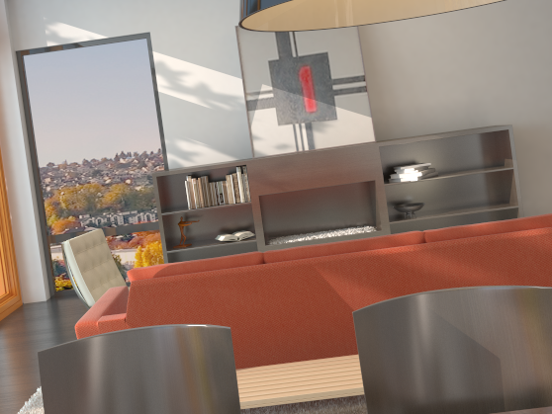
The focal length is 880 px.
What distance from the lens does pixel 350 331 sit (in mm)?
4211

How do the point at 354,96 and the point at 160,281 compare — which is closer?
the point at 160,281

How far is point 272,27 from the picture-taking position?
5.20ft

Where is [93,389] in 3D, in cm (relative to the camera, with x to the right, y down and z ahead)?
(-46, 46, 220)

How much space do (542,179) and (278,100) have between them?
109 inches

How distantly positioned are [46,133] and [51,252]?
4.05ft

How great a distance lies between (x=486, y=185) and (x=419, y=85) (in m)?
1.19

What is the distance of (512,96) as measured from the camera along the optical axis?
29.2ft

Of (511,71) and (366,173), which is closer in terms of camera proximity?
(366,173)

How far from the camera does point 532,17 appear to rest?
8849mm

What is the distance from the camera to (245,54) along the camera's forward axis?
8.64m

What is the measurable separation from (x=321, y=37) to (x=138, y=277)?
5.03 metres

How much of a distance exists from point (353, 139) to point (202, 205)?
160 cm

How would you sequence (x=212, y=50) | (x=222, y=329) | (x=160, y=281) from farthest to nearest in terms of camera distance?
(x=212, y=50)
(x=160, y=281)
(x=222, y=329)

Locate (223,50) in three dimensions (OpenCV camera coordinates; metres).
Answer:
(-0.54, -1.59, 8.81)

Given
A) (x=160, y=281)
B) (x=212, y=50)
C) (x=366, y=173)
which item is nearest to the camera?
(x=160, y=281)

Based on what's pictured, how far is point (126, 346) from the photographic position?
2235 millimetres

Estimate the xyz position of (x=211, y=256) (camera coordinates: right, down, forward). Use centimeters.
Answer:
(-65, 50, 884)

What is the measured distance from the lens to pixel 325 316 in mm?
4181

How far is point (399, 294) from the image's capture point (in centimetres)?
417

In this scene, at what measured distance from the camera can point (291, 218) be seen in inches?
327

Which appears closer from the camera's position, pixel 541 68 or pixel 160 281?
pixel 160 281

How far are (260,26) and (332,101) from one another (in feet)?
23.3
